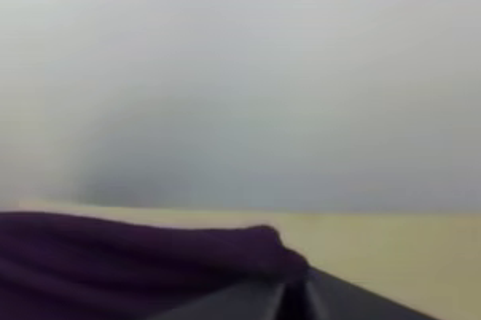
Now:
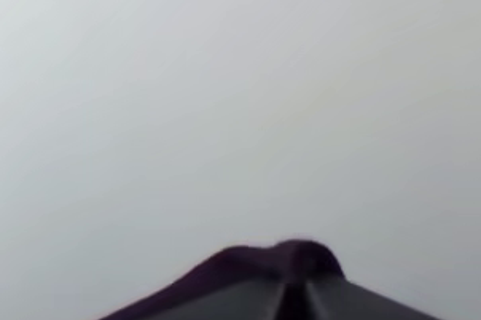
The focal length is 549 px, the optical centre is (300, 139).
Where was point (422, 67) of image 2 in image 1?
out of view
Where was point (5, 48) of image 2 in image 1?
out of view
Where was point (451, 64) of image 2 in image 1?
out of view
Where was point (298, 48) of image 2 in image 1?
out of view
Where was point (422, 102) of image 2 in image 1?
out of view
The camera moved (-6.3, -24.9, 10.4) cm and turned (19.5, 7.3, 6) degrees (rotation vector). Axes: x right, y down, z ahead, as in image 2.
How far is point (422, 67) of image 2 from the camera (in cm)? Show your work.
In image 1: out of view, so can't triangulate
Estimated depth: about 44.9 cm
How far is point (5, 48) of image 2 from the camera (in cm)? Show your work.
In image 1: out of view, so can't triangulate
Estimated depth: about 53.0 cm
